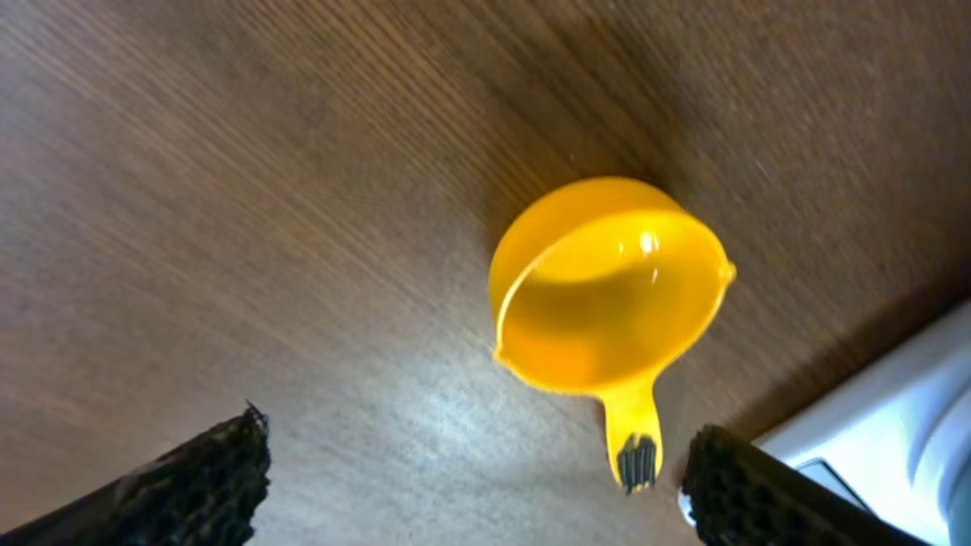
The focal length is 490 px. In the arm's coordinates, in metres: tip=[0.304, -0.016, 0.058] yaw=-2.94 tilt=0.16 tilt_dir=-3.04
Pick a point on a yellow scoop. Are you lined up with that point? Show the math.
Yellow scoop: at (612, 272)
Where the gripper would land: (449, 278)
Error right in the picture ≈ 0.051 m
Error up in the picture ≈ 0.003 m
Picture right, in the arm's axes = (cos(yaw), sin(yaw)) = (cos(-2.94), sin(-2.94)) = (-0.980, -0.200)
Picture up, in the arm's axes = (-sin(yaw), cos(yaw)) = (0.200, -0.980)
Move = error right × picture right + error up × picture up = 0.051 × (-0.980, -0.200) + 0.003 × (0.200, -0.980) = (-0.049, -0.013) m
Goal = tip + move = (0.304, -0.016) + (-0.049, -0.013) = (0.255, -0.029) m
Distance to move = √((-0.049)² + (-0.013)²) = 0.051 m
Lined up (within 0.02 m)? 0.051 ≥ 0.02, so no
